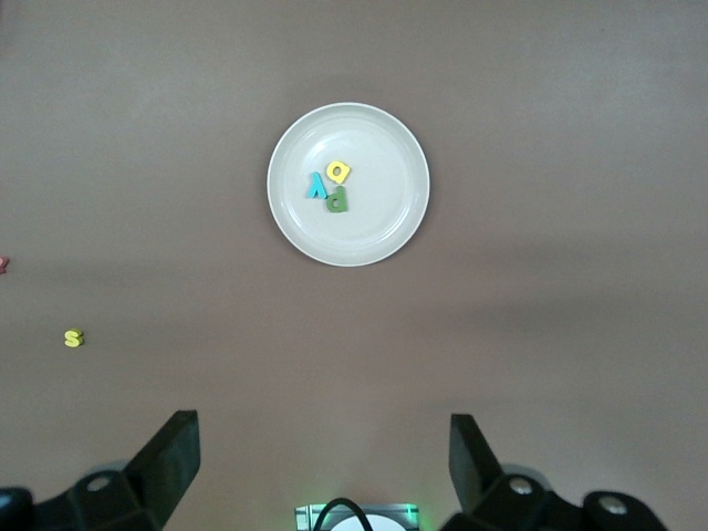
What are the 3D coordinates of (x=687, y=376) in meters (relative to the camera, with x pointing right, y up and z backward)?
(0.469, -0.155, -0.601)

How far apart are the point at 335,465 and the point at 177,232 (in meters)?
0.412

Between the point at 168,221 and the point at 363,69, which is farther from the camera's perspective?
the point at 168,221

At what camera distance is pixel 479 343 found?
23.46 inches

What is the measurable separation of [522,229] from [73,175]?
0.584 metres

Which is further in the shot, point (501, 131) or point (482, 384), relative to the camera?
point (482, 384)

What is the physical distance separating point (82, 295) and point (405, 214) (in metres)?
0.457

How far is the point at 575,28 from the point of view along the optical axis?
495 mm

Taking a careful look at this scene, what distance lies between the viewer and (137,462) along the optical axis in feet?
0.379

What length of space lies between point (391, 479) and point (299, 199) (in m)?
0.446

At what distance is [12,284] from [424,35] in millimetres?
634

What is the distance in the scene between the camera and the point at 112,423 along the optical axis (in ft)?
2.099

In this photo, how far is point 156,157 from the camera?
1.769 ft

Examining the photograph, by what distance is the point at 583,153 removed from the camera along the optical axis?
20.89 inches

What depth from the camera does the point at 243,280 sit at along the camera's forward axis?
1.902ft

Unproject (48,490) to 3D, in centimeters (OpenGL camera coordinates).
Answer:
(-48.9, -35.4, -67.2)

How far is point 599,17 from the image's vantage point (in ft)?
1.614

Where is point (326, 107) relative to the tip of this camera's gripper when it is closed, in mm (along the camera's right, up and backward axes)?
(-24, 245, -333)

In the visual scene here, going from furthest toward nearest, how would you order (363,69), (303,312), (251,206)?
(303,312)
(251,206)
(363,69)

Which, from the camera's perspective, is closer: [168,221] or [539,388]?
[168,221]

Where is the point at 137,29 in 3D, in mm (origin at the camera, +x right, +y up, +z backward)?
(-259, 281, -500)

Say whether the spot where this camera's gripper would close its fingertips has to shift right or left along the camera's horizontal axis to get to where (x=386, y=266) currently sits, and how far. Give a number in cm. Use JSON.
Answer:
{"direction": "right", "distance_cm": 5.1}

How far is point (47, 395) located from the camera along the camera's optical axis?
0.629m

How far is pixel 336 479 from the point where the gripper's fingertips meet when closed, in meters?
0.562

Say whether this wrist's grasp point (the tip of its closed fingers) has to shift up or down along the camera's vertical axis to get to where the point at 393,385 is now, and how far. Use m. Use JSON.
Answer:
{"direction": "down", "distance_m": 0.110}

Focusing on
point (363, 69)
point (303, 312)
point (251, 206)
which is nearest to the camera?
point (363, 69)

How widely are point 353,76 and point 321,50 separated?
0.158ft
